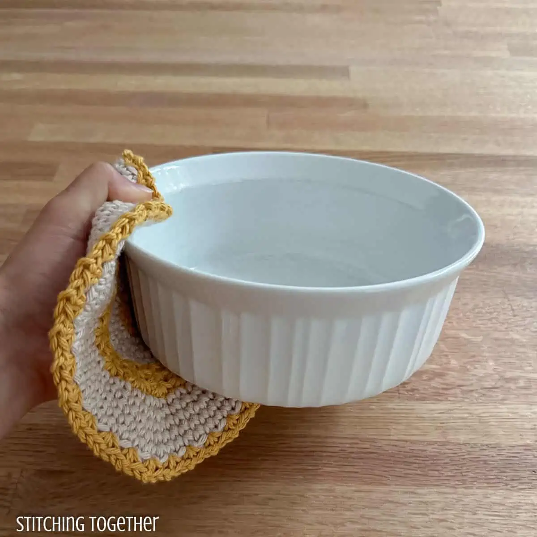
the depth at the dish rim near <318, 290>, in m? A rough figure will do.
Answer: Approximately 0.51 metres
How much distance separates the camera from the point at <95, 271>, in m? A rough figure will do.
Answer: Approximately 0.52 metres
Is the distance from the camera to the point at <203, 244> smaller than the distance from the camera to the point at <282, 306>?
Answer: No
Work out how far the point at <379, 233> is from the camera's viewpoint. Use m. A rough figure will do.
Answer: Approximately 0.68 metres
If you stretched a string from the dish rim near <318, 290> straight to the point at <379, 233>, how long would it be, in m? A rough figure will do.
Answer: Approximately 0.18 metres
